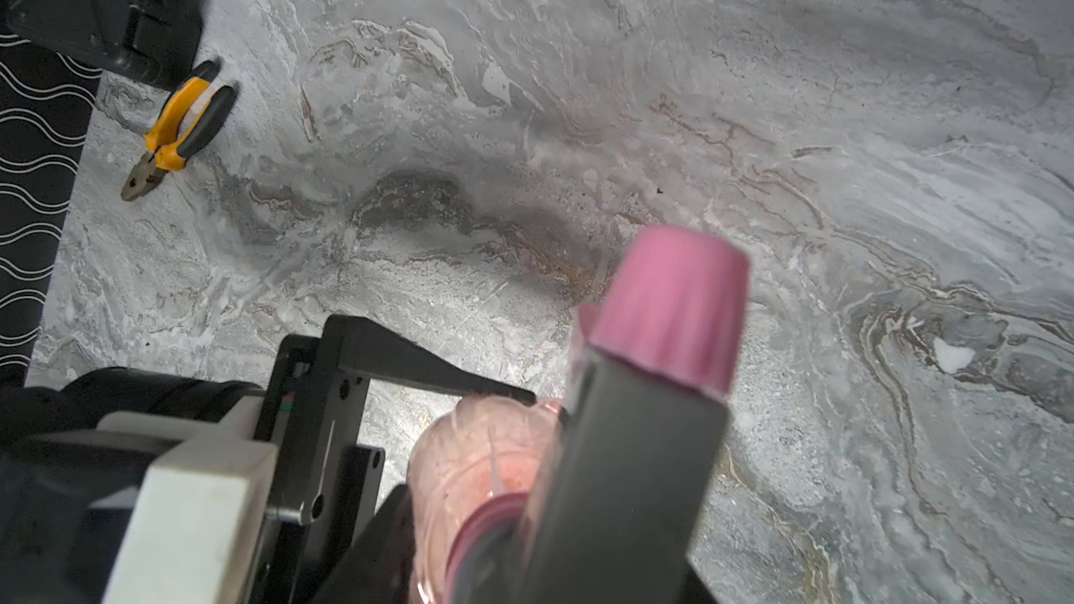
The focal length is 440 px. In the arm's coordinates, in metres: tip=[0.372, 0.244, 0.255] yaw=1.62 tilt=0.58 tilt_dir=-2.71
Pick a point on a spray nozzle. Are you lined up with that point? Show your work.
Spray nozzle: pixel (625, 474)
Going straight down, the gripper lands at: (595, 359)
Offset right in the image: about 0.023 m
Offset up in the image: about 0.025 m, ignoring height (the point only appears below the landing spot because of the viewpoint)
Image right, in the arm's axes = (cos(yaw), sin(yaw)) = (cos(1.62), sin(1.62)) = (-0.049, 0.999)
Image up, in the arm's axes = (-sin(yaw), cos(yaw)) = (-0.999, -0.049)
Move = offset right * image right + offset up * image up = 0.023 * (-0.049, 0.999) + 0.025 * (-0.999, -0.049) = (-0.026, 0.022) m
New position = tip + move = (0.372, 0.244) + (-0.026, 0.022) = (0.346, 0.266) m
Length of the move = sqrt((-0.026)^2 + 0.022^2) = 0.034 m
Lined up (within 0.02 m)? 0.034 >= 0.02, so no
